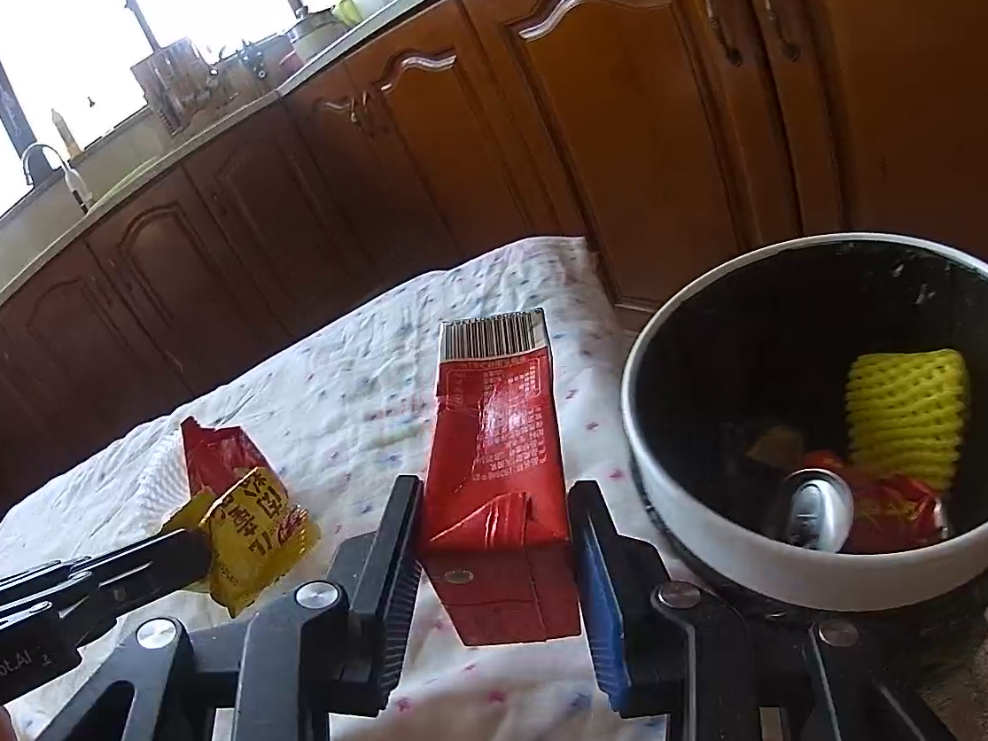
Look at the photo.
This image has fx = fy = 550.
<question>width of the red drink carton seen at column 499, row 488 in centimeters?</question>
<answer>Approx. 3.0 centimetres.</answer>
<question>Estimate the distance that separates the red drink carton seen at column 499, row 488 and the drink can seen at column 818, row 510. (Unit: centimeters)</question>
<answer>Approx. 14.1 centimetres.</answer>
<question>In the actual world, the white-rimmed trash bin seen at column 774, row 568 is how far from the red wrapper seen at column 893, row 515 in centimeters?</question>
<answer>Approx. 9.8 centimetres.</answer>
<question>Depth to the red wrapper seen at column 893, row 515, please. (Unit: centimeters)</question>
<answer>Approx. 17.6 centimetres.</answer>
